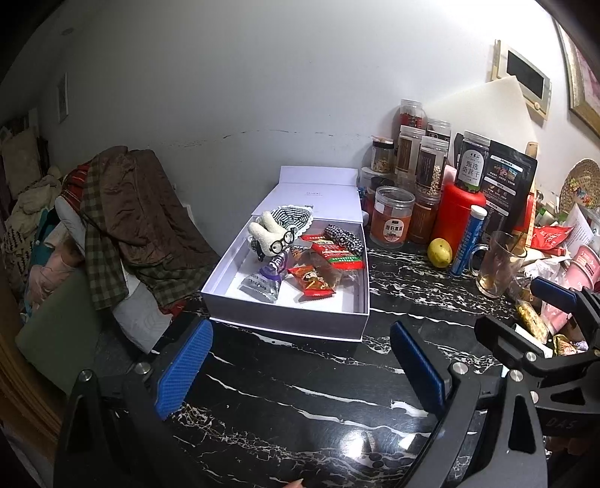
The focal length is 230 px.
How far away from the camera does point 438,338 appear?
281mm

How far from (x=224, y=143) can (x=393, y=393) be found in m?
0.79

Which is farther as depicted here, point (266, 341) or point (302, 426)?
point (266, 341)

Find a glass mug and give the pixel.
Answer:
[495, 269]

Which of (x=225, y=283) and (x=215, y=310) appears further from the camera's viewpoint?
(x=225, y=283)

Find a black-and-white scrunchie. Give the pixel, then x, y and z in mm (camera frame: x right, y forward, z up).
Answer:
(342, 236), at (75, 389, 31)

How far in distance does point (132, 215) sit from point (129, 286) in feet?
0.77

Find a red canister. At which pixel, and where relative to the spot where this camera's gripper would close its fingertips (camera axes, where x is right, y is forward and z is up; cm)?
[459, 210], offset (31.1, 23.2, 11.9)

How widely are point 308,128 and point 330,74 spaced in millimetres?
175

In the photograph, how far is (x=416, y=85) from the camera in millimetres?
418

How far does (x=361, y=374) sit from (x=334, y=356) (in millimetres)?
43

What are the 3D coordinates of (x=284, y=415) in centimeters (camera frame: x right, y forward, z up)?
(-1.7, 21.0, -17.9)

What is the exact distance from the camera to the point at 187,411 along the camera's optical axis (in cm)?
20.3

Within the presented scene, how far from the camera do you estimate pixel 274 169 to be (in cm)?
68.7

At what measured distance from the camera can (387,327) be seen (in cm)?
30.7

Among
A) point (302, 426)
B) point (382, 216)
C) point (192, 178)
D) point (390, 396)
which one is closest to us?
point (302, 426)

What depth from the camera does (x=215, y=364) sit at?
10.28 inches

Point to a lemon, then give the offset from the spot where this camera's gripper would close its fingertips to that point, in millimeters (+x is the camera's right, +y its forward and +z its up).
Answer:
(439, 252), offset (269, 252, 39)

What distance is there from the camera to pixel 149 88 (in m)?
0.59

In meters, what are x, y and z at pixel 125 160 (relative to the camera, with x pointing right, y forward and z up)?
(-0.598, 0.572, 0.321)

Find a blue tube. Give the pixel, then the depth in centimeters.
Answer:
(469, 240), 33.4 centimeters

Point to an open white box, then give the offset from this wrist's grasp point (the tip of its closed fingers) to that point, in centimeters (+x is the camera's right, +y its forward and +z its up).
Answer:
(277, 324), offset (-2.9, 16.7, -6.0)

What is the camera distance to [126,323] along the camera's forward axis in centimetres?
56.2
